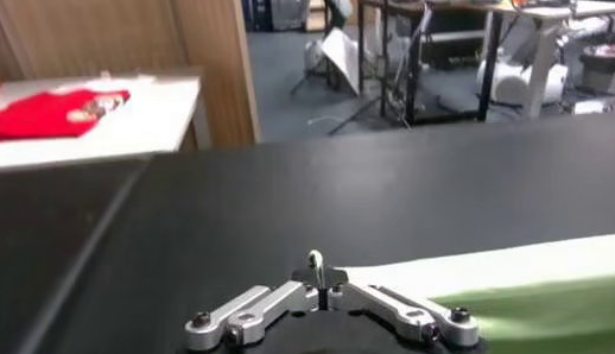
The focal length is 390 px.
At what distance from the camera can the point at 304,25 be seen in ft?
19.445

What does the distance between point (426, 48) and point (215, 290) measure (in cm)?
393.9

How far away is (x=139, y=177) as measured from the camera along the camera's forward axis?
1.770 ft

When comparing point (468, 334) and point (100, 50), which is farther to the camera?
point (100, 50)

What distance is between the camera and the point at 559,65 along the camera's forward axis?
8.868 feet

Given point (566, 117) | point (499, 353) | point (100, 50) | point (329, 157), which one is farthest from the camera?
point (100, 50)

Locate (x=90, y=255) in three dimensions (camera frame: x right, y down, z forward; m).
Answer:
(-0.224, 0.081, 0.397)

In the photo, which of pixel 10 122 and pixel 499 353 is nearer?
pixel 499 353

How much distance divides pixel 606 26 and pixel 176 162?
5.869ft

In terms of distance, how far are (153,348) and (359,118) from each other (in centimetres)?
257.9

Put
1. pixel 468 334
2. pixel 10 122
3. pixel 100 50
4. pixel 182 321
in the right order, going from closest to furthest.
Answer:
pixel 468 334 → pixel 182 321 → pixel 10 122 → pixel 100 50

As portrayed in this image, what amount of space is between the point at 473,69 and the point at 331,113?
1644 millimetres

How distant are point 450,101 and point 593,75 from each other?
1028 millimetres

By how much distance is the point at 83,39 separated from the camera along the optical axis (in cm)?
120.8

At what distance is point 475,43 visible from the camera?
148.43 inches

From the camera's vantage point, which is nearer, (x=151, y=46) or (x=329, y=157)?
(x=329, y=157)

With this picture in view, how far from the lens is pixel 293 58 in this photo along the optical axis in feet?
14.748

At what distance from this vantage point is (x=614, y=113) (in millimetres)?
621

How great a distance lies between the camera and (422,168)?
51.1cm

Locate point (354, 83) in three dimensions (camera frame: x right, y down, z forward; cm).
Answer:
(38.5, -76.5, 322.6)

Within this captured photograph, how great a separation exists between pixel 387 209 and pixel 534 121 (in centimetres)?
33.8

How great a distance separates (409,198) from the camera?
1.490 ft

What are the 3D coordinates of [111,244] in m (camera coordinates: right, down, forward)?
(-0.210, 0.072, 0.413)
